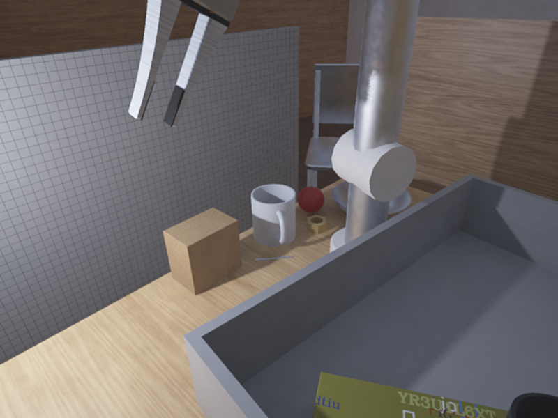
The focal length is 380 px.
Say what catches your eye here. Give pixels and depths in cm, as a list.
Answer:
- mug (273, 214): 69.5 cm
- nut (317, 224): 75.9 cm
- box (203, 249): 59.6 cm

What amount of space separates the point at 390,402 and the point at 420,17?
844 mm

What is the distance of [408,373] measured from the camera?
1.584 feet

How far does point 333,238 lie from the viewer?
69.0 cm

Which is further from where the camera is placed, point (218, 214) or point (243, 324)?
point (218, 214)

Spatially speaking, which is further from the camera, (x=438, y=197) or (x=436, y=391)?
(x=438, y=197)

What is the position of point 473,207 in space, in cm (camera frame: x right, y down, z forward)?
(37.2, -0.2, 72.3)

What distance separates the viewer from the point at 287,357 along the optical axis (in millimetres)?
507

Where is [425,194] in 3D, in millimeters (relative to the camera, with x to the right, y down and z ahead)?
(349, -36, 906)

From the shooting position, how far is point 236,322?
419 millimetres

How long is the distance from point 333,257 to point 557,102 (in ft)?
2.039

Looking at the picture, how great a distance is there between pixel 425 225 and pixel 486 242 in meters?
0.171

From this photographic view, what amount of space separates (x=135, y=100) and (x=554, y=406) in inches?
17.91

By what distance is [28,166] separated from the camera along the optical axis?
65.4cm

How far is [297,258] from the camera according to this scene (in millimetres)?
699

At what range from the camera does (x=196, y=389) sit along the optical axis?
432mm

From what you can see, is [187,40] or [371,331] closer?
[371,331]

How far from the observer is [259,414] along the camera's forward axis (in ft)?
1.047
